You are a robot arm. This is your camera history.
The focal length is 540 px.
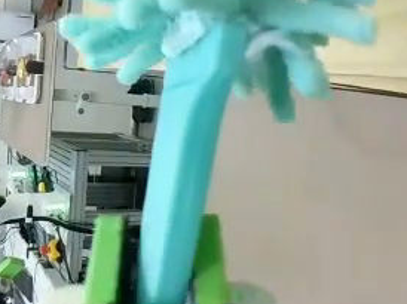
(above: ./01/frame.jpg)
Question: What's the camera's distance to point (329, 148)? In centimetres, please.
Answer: 76.7 centimeters

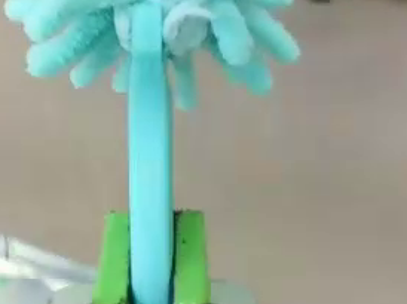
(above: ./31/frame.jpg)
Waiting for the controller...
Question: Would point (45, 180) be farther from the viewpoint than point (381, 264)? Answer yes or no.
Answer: Yes

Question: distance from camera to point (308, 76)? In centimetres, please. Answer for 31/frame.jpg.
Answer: 62.7 centimeters

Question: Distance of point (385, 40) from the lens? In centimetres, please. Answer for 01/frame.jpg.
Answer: 26.1 centimeters

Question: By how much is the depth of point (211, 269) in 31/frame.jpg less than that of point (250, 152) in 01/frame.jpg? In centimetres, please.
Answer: 25.7 centimeters

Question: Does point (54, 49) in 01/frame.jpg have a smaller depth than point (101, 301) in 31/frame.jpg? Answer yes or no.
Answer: No

